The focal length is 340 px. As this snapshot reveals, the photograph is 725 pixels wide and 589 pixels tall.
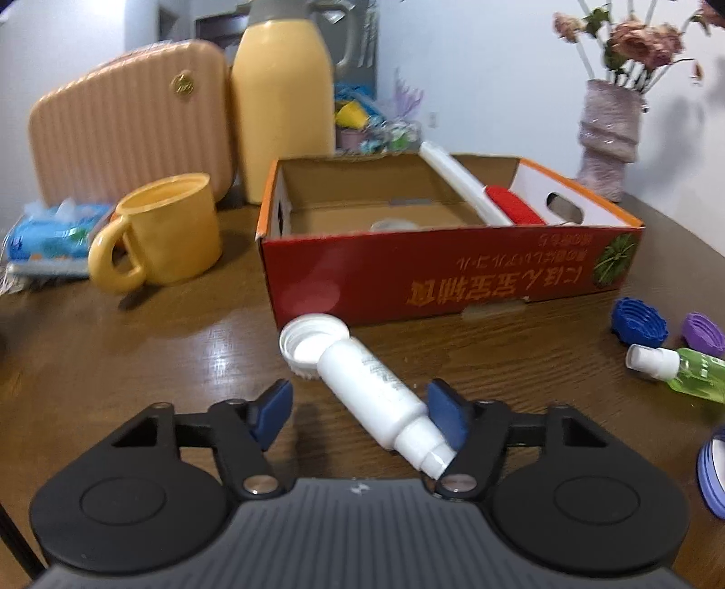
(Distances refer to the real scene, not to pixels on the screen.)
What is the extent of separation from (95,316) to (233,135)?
28.5 cm

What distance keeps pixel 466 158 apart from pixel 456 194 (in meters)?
0.051

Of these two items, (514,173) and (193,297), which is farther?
(514,173)

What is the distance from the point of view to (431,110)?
1.681 m

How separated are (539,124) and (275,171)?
1.051m

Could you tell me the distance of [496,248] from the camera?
0.669ft

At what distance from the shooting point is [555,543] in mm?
38

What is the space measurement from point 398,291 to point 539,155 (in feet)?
3.565

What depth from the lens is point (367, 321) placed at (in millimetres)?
224

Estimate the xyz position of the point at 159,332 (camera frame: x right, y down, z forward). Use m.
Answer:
(-0.152, 0.023, 0.222)

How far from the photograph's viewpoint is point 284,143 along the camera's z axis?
38.4 cm

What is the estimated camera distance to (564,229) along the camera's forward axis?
20.4cm

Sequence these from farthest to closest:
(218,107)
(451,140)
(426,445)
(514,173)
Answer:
(451,140), (514,173), (218,107), (426,445)

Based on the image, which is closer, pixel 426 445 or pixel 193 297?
pixel 426 445

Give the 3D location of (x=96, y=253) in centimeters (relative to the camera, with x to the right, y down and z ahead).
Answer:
(-21.0, -3.9, 20.7)

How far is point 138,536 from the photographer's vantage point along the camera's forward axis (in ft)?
0.121

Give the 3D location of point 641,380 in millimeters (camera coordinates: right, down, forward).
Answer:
(200, 56, 176)

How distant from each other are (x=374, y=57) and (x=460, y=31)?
1.473 meters

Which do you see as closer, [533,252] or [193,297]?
[533,252]

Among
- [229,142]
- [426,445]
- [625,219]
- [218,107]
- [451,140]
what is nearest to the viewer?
[426,445]

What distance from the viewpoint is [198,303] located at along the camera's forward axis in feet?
0.823

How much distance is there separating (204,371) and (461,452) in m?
0.173

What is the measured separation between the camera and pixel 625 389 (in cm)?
17.2
